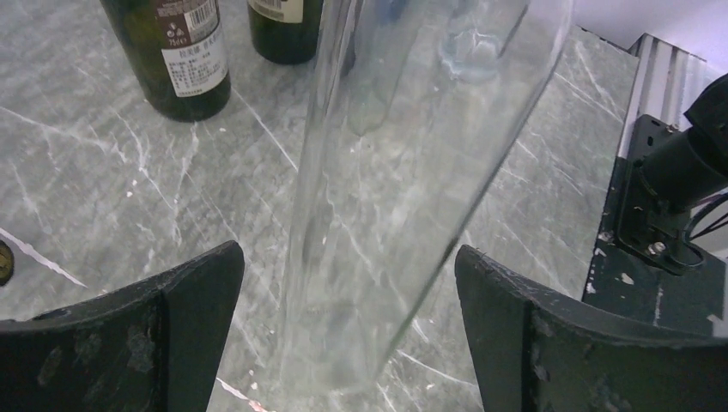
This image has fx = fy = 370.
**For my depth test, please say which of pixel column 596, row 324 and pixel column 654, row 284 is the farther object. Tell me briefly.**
Pixel column 654, row 284 is the farther one.

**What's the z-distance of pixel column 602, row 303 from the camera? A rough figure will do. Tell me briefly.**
Around 32 centimetres.

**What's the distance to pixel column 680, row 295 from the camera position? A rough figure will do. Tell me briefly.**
The camera is 33 centimetres from pixel column 680, row 295.

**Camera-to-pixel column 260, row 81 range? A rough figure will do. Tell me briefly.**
The camera is 37 centimetres from pixel column 260, row 81.

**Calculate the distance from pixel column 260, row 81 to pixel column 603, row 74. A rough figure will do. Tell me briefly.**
~43 centimetres

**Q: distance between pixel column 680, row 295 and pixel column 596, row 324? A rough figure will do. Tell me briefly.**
roughly 36 centimetres

